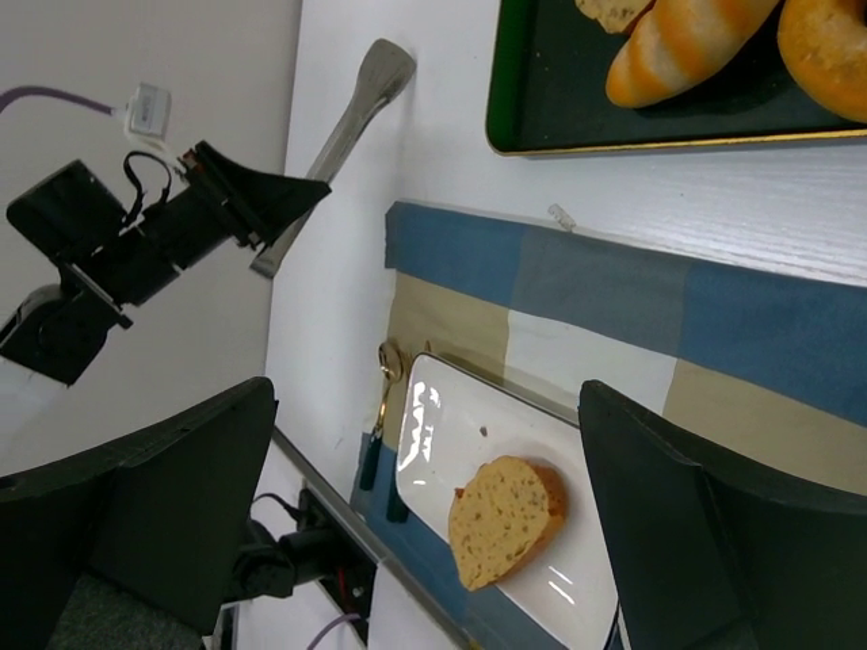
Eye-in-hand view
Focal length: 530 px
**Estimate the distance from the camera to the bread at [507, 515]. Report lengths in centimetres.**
about 39.2 cm

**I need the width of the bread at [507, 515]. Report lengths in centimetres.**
about 7.7 cm

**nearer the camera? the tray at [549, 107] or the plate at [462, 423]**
the tray

